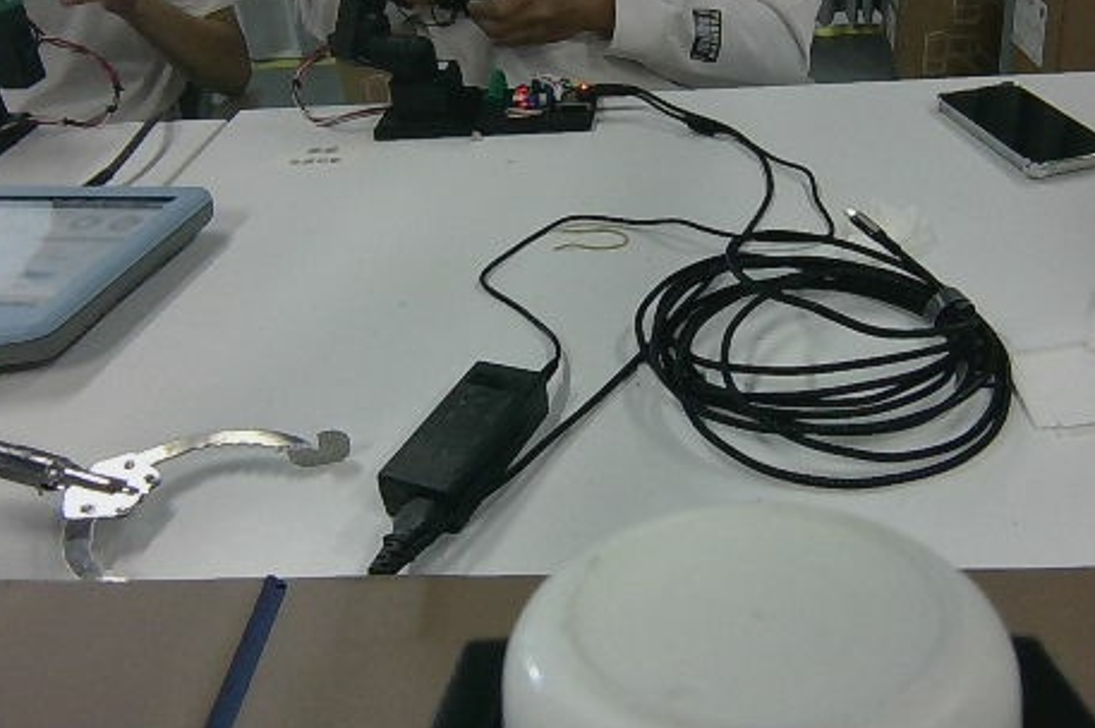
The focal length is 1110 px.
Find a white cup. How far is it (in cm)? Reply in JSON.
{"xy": [748, 686], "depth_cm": 11.5}
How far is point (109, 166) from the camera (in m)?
0.972
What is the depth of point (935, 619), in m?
0.125
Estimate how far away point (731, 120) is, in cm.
98.7
